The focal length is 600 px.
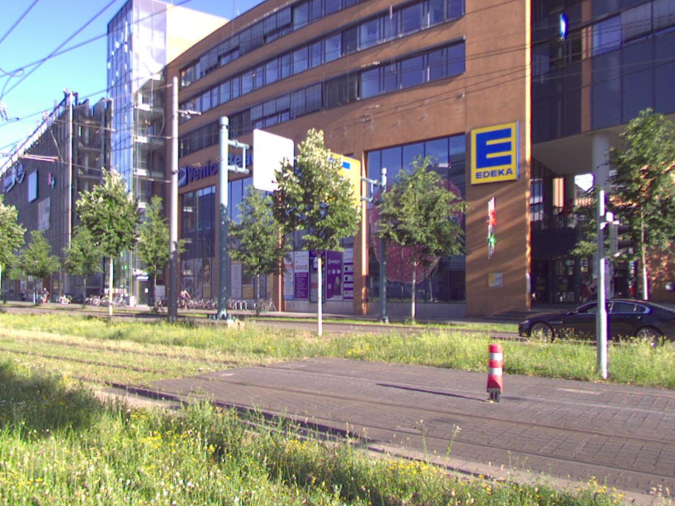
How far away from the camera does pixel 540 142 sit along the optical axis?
36.5m

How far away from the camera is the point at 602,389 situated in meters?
10.8

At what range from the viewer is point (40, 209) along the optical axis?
7472cm

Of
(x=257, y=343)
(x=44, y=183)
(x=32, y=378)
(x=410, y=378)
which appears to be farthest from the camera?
(x=44, y=183)

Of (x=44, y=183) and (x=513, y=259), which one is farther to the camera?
(x=44, y=183)

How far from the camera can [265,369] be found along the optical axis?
12373 millimetres

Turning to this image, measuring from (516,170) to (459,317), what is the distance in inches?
334

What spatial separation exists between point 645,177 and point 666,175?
65 cm

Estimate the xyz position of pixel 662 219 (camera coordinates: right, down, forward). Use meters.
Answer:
(11.87, -1.18, 24.09)

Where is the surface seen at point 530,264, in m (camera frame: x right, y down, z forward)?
(10.12, 0.60, 33.64)

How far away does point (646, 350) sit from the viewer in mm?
14322

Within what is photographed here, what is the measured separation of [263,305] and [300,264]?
12.8 ft

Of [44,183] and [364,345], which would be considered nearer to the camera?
[364,345]

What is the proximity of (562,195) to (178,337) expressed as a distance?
36141mm

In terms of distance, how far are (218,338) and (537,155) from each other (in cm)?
2840

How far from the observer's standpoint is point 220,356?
1452cm

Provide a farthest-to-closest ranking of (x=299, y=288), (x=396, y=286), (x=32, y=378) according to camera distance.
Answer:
(x=299, y=288) → (x=396, y=286) → (x=32, y=378)

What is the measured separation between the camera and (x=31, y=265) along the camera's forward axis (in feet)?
170

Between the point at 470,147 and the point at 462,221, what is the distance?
3999 millimetres

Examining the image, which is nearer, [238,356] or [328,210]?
[238,356]

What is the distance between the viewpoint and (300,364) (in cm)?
1336

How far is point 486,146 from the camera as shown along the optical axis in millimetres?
34439

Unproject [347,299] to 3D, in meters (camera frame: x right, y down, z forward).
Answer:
(0.59, 3.04, 39.99)
